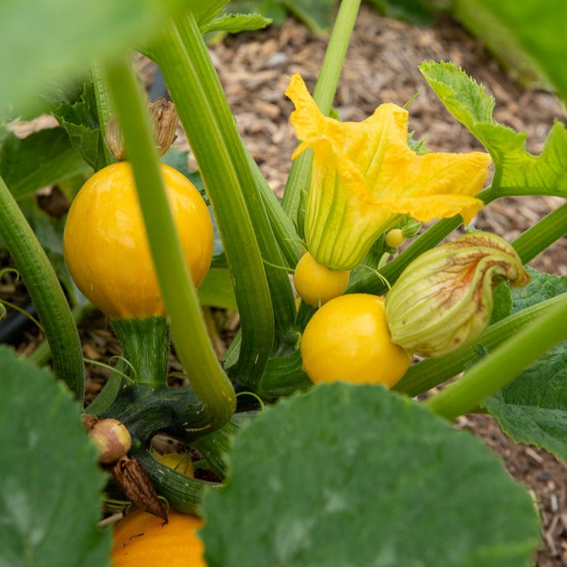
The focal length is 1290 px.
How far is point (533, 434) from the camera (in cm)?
72.8
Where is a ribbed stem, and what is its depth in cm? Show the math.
Pixel: (168, 251)
Edge pixels: (118, 65), (218, 425)
Size in pixels = √((218 - 118)² + (425 - 65)²) = 374 px
True size ≈ 16.9 cm
Depth = focal length × true size / size in pixels = 1290 × 16.9 / 374 = 58.3 cm
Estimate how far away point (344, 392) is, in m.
0.599
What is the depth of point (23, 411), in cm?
59.1
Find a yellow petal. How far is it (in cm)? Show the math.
Pixel: (375, 179)
Edge pixels: (294, 157), (480, 201)
Size in pixels = √((480 - 294)² + (201 - 157)²) = 191 px
True size ≈ 10.8 cm
Depth = focal length × true size / size in pixels = 1290 × 10.8 / 191 = 72.9 cm
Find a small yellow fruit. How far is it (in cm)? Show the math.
Pixel: (352, 343)
Edge pixels: (305, 328), (409, 363)
Size in pixels = √((409 - 305)² + (363 - 328)²) = 110 px
True size ≈ 6.1 cm
Depth = focal length × true size / size in pixels = 1290 × 6.1 / 110 = 71.5 cm
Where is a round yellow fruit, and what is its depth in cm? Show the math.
Pixel: (125, 240)
Edge pixels: (78, 286), (192, 185)
Size in pixels = √((192 - 78)² + (286 - 185)²) = 152 px
True size ≈ 8.9 cm
Depth = focal length × true size / size in pixels = 1290 × 8.9 / 152 = 75.5 cm
